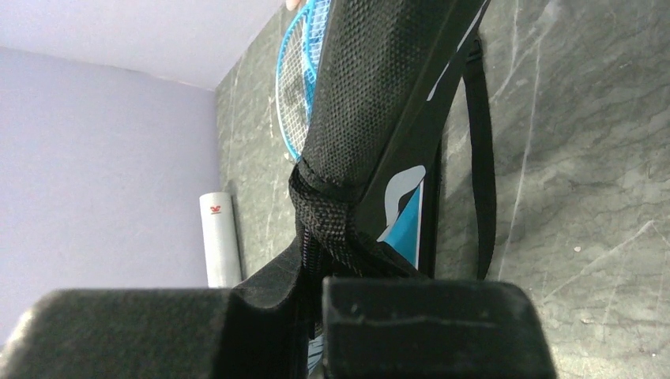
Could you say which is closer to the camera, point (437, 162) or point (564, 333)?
point (564, 333)

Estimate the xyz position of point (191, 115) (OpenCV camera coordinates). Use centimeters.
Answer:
(-36.8, -17.8, 83.9)

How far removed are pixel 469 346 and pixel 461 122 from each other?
31.6 centimetres

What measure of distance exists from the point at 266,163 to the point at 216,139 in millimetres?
289

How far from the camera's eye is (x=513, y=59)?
283 mm

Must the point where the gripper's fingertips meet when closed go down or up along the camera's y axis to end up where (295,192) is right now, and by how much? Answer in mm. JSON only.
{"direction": "up", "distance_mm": 18}

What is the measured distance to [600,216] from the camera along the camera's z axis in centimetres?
23.5

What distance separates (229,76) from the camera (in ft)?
2.595

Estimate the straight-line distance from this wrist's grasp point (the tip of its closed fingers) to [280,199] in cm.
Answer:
45.2

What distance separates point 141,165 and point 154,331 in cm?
83.4

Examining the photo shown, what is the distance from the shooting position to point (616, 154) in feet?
0.750

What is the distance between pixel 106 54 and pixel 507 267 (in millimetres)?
819

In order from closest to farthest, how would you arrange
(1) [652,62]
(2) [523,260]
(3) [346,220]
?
(3) [346,220] → (1) [652,62] → (2) [523,260]

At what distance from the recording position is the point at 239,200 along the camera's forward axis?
728 mm

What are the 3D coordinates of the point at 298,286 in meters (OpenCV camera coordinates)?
(-0.010, 0.023, 0.081)

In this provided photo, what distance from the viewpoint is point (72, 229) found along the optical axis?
2.138 ft

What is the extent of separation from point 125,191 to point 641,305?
32.41 inches

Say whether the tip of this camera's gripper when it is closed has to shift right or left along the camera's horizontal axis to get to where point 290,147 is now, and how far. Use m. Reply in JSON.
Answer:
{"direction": "left", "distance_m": 0.070}

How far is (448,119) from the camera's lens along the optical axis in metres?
0.331

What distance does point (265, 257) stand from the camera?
2.066 ft

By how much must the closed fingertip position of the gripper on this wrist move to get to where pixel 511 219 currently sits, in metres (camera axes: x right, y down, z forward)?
(0.147, 0.008, 0.133)

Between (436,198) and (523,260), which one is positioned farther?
(436,198)

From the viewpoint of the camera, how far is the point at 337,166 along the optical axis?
3.16 inches

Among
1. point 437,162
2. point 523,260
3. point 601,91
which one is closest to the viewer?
point 601,91

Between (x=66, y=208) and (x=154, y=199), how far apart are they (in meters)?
0.153

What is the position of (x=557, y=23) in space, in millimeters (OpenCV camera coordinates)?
(165, -125, 258)

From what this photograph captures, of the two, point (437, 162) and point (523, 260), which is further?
point (437, 162)
